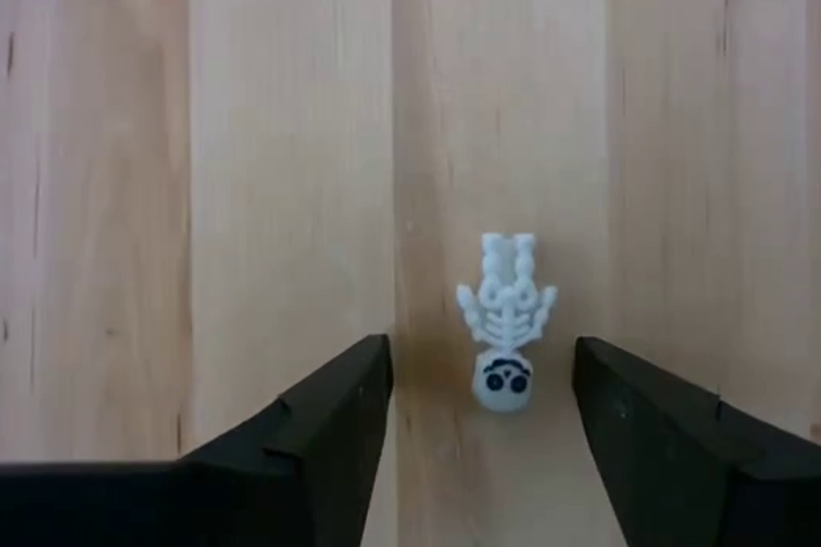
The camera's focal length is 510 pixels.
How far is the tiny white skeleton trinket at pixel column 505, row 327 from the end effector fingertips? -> about 14 mm
